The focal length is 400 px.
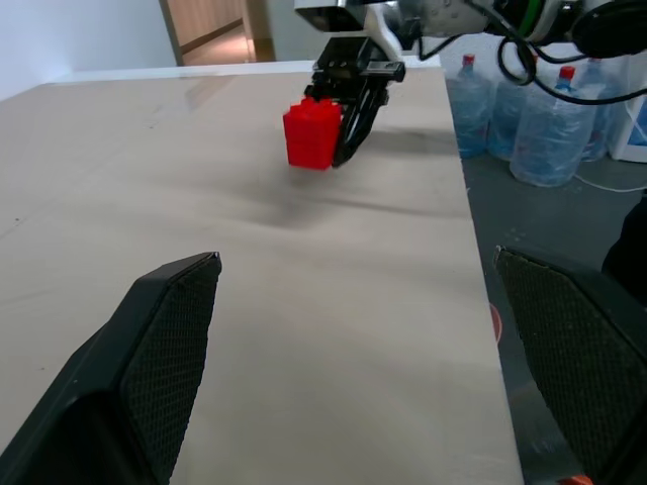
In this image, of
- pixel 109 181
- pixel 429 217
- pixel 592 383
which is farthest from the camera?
pixel 109 181

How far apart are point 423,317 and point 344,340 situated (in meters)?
0.048

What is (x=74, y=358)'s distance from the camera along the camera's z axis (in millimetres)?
61

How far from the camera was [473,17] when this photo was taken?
0.337 metres

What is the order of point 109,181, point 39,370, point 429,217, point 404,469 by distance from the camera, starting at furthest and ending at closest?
point 109,181, point 429,217, point 39,370, point 404,469

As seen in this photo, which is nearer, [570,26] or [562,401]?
[562,401]

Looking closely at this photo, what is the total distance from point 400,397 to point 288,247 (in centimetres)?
14.0

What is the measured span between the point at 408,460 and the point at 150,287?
144 mm

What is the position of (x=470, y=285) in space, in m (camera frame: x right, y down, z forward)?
(0.092, 0.026, 0.249)

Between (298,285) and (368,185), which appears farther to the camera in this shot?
(368,185)

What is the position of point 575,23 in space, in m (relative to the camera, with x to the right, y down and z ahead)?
(0.208, -0.182, 0.325)

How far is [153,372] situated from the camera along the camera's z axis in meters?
0.064

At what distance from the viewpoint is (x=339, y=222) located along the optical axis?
314mm

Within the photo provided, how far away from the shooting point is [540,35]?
0.340 m

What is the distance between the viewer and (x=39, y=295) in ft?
0.900

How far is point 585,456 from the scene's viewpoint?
0.068 metres

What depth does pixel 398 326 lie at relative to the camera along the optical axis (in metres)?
0.227

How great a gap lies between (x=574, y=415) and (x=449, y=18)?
0.355 metres

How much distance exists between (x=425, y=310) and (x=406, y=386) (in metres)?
0.053

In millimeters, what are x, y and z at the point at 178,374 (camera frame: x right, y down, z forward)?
(-27, 24, 73)

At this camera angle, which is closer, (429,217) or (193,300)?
(193,300)

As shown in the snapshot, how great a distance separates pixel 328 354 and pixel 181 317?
0.148m

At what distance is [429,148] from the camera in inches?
15.97
